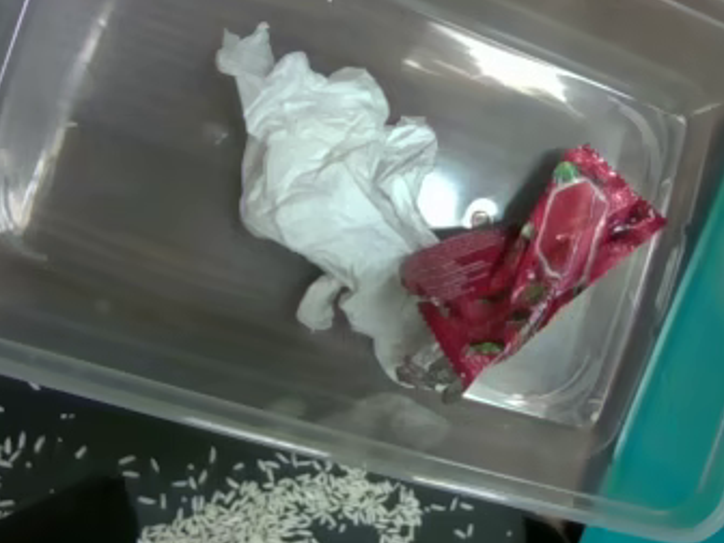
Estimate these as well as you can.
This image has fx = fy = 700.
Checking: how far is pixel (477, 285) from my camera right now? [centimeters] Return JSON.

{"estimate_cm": 28.5}

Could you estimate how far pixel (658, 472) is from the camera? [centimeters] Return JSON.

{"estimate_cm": 27.3}

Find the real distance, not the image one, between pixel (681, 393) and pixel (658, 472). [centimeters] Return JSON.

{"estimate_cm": 3.7}

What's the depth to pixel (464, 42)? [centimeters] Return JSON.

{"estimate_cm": 32.0}

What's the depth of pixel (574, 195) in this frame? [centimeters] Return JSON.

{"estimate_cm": 30.2}

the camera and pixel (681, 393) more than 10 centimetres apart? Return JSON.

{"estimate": true}

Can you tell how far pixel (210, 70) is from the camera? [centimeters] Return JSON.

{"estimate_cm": 31.7}

